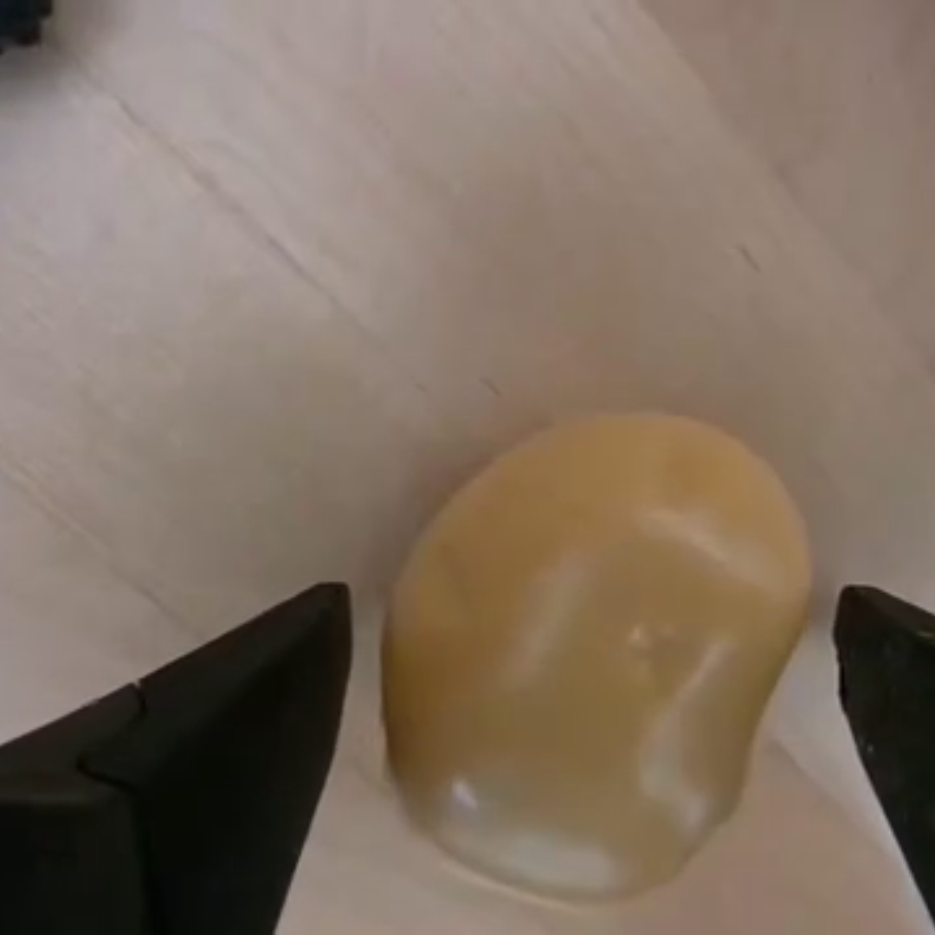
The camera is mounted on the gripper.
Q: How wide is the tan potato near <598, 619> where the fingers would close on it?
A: ~1.7 in.
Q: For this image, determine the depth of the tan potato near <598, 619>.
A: ~3.3 in.
